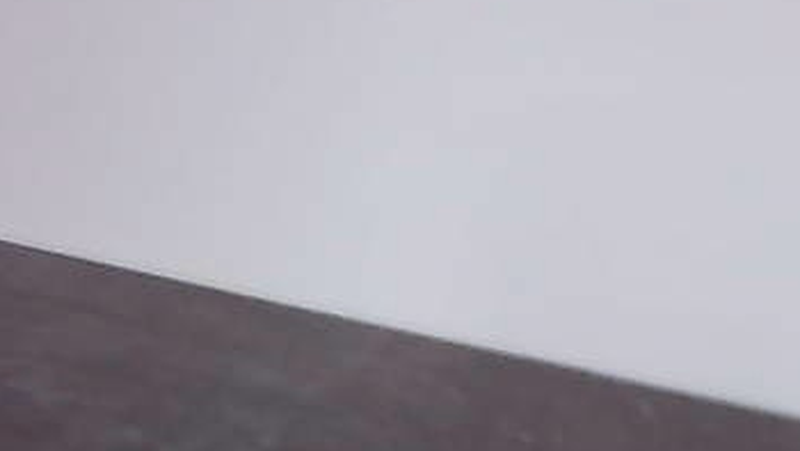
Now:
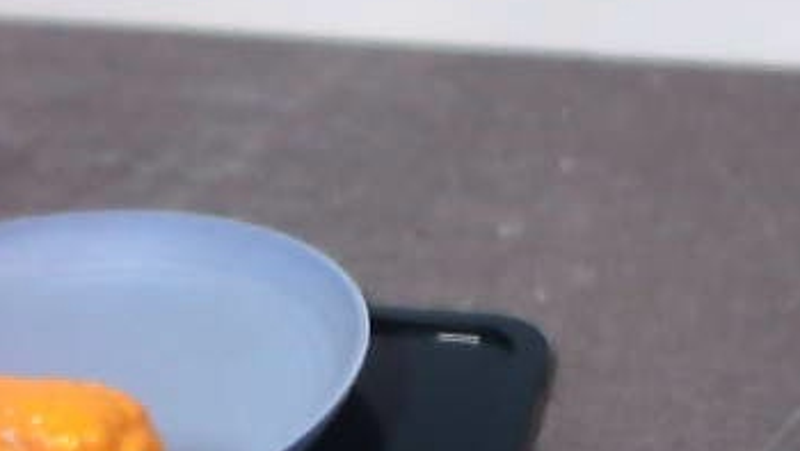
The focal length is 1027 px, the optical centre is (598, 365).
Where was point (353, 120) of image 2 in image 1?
[363, 419]
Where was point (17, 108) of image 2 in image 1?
[58, 366]
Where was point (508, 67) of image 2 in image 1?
[512, 375]
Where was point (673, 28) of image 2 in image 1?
[666, 361]
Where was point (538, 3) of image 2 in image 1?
[548, 320]
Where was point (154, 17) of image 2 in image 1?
[199, 277]
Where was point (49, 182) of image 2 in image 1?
out of view
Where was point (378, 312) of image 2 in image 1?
out of view
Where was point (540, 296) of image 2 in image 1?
out of view
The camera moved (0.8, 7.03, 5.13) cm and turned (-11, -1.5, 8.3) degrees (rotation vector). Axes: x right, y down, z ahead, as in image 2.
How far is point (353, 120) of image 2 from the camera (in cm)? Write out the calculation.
Same point in image 1: (363, 419)
Lens distortion: small
Without the rotation = (363, 419) rotated by (11, 1.5, -8.3) degrees = (386, 253)
Parallax in y = 253 - 120 = 133 px
Pixels from centre = 253 - 365 = -112 px
Depth = (focal length * move down - pixels from centre * move ahead) / parallax = (1027 * 7.03 - (-112) * 5.13) / 133 = (7219.81 - (-574.56)) / 133 = 7794.37 / 133 = 58.6 cm
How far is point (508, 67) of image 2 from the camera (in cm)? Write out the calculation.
Same point in image 1: (512, 375)
Lens distortion: small
Without the rotation = (512, 375) rotated by (11, 1.5, -8.3) degrees = (526, 187)
Parallax in y = 187 - 67 = 120 px
Pixels from centre = 187 - 365 = -178 px
Depth = (focal length * move down - pixels from centre * move ahead) / parallax = (1027 * 7.03 - (-178) * 5.13) / 120 = (7219.81 - (-913.14)) / 120 = 8132.95 / 120 = 67.8 cm
